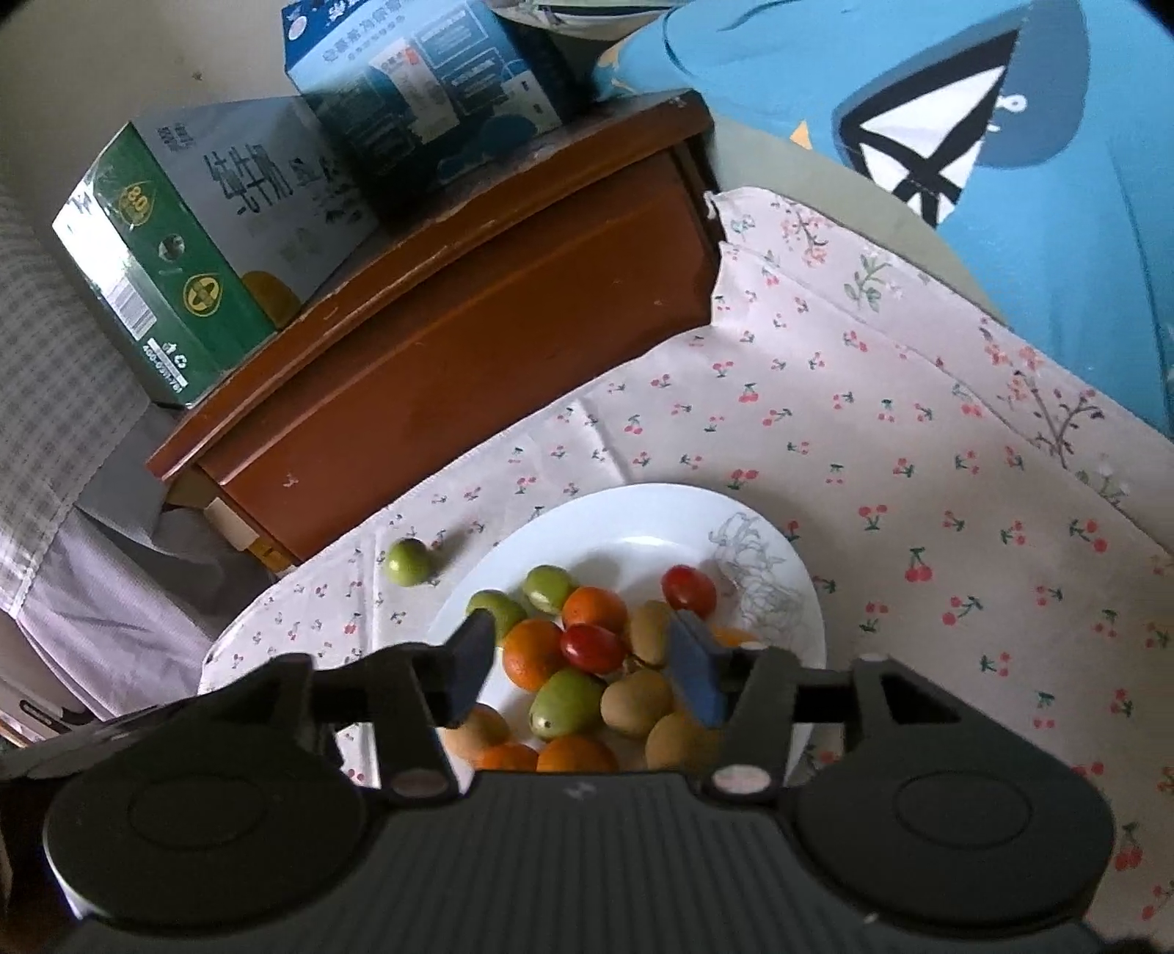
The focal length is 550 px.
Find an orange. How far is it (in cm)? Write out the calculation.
Location: (532, 657)
Endpoints: (511, 628), (553, 675)
Apparent size = √((553 - 511)² + (675 - 628)²) = 63 px
Actual size ≈ 2.8 cm
Distance from the camera = focal length × actual size / apparent size = 550 × 2.8 / 63 = 24.4 cm
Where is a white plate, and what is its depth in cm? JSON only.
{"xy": [617, 538], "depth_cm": 28.2}
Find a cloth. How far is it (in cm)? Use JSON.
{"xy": [845, 395], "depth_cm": 27.3}
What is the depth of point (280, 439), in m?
0.37
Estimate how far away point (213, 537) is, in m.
0.55
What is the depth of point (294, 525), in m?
0.42
